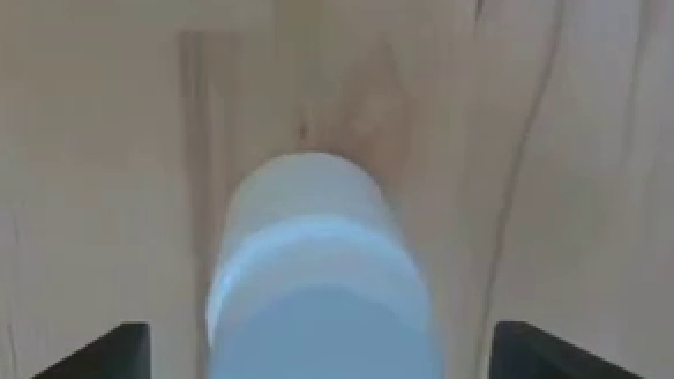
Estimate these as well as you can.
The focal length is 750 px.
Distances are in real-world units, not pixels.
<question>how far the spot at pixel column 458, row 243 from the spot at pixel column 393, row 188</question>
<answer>2.1 centimeters</answer>
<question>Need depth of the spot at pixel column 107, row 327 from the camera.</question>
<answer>18.2 centimeters</answer>
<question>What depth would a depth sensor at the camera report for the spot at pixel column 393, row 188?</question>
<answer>17.7 centimeters</answer>
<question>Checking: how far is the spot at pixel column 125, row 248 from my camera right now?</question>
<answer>17.6 centimeters</answer>
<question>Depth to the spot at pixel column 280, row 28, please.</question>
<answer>16.5 centimeters</answer>
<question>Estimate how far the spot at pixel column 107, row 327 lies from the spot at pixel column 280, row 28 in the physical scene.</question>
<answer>8.4 centimeters</answer>
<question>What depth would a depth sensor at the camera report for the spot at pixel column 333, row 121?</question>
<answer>17.2 centimeters</answer>
